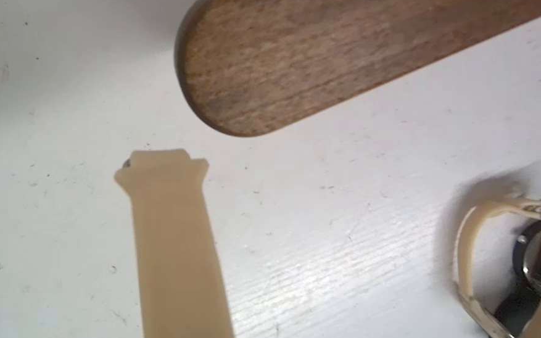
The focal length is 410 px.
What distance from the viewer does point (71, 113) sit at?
0.655 ft

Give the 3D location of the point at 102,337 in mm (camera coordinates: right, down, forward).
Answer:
(-93, 86, 222)

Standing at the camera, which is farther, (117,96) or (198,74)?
(117,96)

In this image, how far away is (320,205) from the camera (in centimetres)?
23.4

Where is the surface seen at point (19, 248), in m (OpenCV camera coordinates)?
(-0.133, 0.039, 0.205)

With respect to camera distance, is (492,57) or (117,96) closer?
(117,96)

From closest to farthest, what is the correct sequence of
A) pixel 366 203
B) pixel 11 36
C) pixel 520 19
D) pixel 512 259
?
pixel 520 19 → pixel 11 36 → pixel 366 203 → pixel 512 259

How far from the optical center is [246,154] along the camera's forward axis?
0.726 feet

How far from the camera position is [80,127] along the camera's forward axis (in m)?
0.202

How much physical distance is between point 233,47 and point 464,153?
167 millimetres

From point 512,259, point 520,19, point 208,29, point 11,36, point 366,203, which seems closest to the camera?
point 208,29

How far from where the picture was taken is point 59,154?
20.2 centimetres

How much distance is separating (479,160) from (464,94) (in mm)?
36

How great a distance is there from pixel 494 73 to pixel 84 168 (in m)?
0.223

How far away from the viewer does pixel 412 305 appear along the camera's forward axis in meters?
0.255

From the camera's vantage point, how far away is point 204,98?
0.431 ft

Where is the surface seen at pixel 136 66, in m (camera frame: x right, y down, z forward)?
(-0.069, -0.049, 0.203)

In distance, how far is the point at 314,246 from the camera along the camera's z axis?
23.7 cm

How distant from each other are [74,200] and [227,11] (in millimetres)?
136

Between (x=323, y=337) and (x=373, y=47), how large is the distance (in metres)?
0.164

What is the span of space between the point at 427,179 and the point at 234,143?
0.108 metres

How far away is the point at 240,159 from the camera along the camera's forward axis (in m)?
0.221

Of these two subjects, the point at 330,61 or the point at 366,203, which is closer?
the point at 330,61
